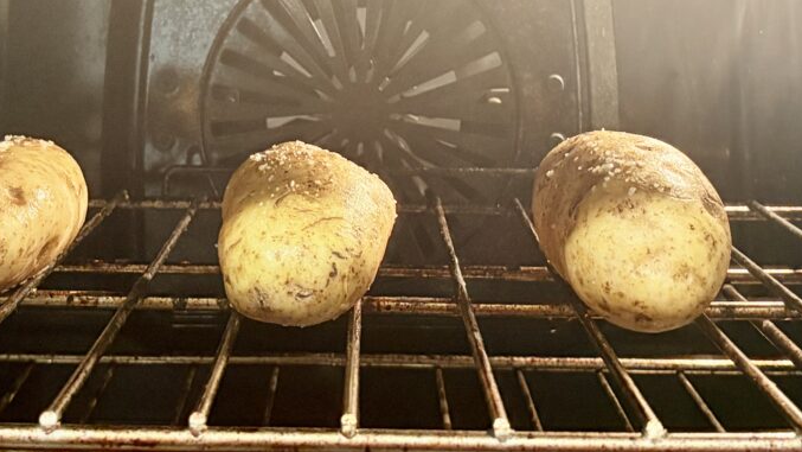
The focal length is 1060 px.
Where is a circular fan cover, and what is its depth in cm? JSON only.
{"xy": [361, 68], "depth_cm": 61.8}
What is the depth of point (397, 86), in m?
0.617
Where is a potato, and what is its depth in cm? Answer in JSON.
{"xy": [632, 229], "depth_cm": 46.1}
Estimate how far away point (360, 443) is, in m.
0.375
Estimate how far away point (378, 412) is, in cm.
59.4
